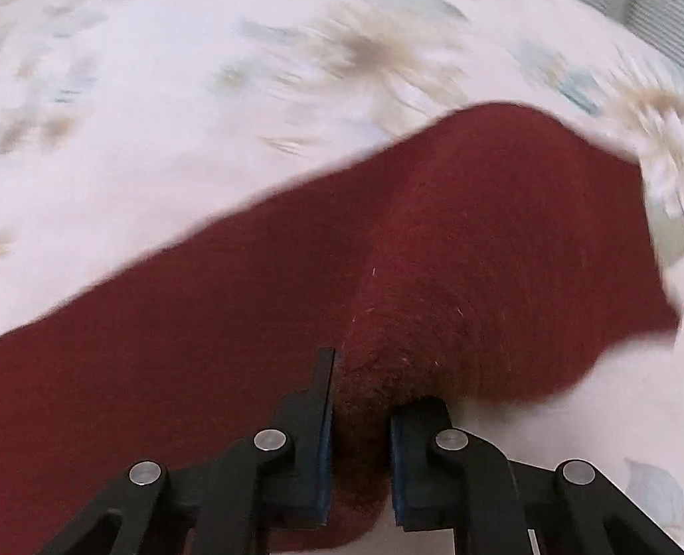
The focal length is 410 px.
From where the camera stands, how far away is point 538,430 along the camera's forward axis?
0.465 feet

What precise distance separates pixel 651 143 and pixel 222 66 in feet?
0.972

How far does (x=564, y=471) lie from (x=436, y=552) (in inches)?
3.92

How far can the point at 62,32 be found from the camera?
1.373ft

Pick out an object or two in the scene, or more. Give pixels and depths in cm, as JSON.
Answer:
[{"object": "bed", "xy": [107, 99], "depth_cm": 28.6}]

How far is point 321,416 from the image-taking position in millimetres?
82

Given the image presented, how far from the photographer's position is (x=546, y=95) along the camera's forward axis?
206 millimetres

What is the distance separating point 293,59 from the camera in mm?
252

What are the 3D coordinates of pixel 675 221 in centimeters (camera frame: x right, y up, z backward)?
(17.5, 2.6, -16.1)

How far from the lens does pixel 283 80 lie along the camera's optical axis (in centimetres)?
24.4

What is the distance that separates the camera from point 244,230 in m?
0.169

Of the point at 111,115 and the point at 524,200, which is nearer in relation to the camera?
the point at 524,200

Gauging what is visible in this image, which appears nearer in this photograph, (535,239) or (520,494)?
(520,494)

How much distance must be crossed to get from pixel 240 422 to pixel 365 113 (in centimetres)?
17.3

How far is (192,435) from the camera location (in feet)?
0.463

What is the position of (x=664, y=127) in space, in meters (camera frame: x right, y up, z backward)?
(0.200, 0.091, -0.184)

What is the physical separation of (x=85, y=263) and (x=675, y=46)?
1.100m

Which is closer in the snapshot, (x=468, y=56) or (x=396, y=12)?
(x=468, y=56)
